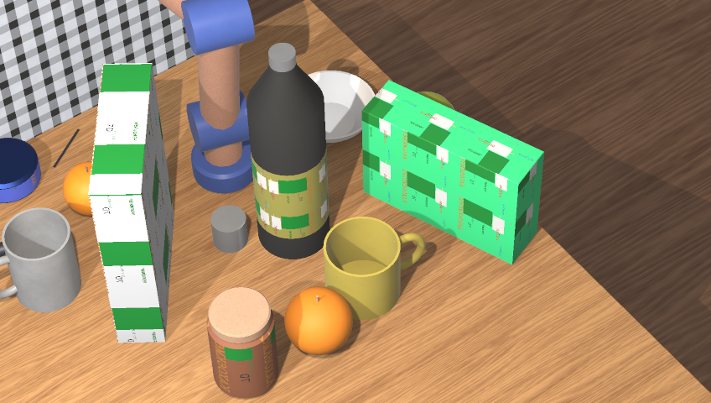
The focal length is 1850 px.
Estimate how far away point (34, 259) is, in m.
2.118
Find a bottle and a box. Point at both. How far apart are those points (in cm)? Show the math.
Bottle: at (288, 157), depth ≈ 209.4 cm
Box: at (132, 201), depth ≈ 196.6 cm
Difference in the image plane ≈ 16.9 cm
Depth difference = 209.4 - 196.6 = 12.8 cm
Distance = √(difference in the image plane² + depth difference²) = √(16.9² + 12.8²) = 21.2 cm
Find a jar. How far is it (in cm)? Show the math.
Pixel: (242, 342)
Opposite edges: (209, 345), (275, 339)
Span in pixels = √((275 - 209)² + (345 - 339)²) = 66 px
True span ≈ 7.3 cm
Depth = focal length × true span / span in pixels = 1850 × 7.3 / 66 = 204.6 cm
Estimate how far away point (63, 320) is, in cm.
218.5
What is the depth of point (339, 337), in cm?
210.7
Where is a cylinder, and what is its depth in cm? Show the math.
Pixel: (229, 228)
Opposite edges: (227, 205), (231, 252)
Span in pixels = √((231 - 227)² + (252 - 205)²) = 47 px
True span ≈ 5.7 cm
Depth = focal length × true span / span in pixels = 1850 × 5.7 / 47 = 224.4 cm
